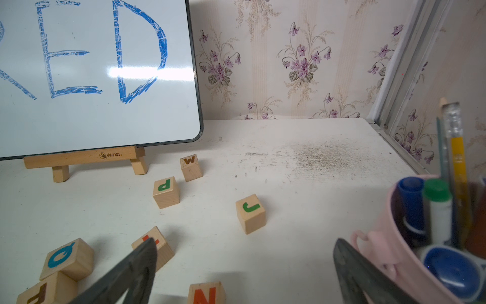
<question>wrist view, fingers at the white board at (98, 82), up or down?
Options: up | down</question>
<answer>up</answer>
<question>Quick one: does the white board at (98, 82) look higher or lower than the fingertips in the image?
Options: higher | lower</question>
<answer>higher</answer>
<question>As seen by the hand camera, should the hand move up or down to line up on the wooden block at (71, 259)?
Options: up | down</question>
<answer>down</answer>
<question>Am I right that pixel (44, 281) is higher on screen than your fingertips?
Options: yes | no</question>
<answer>no</answer>
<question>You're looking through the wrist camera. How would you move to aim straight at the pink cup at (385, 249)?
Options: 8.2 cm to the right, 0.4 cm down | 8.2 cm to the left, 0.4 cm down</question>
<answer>8.2 cm to the right, 0.4 cm down</answer>
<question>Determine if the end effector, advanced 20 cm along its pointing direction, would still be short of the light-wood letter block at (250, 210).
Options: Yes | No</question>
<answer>No</answer>
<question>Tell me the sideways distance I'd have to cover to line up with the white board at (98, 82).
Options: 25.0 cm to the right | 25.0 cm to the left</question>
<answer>25.0 cm to the left</answer>
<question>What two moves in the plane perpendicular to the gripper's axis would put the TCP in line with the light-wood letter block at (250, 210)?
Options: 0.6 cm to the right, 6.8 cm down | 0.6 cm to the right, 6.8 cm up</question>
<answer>0.6 cm to the right, 6.8 cm down</answer>
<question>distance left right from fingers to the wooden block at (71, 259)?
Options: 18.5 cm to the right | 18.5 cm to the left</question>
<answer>18.5 cm to the left</answer>
